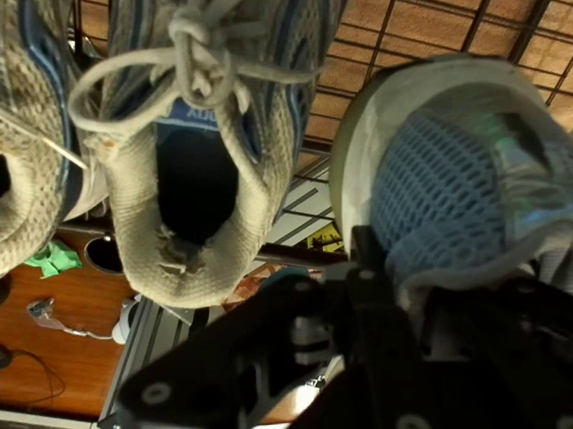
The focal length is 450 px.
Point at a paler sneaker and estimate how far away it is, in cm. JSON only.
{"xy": [174, 171], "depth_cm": 22.1}
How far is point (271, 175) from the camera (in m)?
0.193
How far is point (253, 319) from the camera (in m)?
0.105
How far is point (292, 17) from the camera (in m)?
0.178
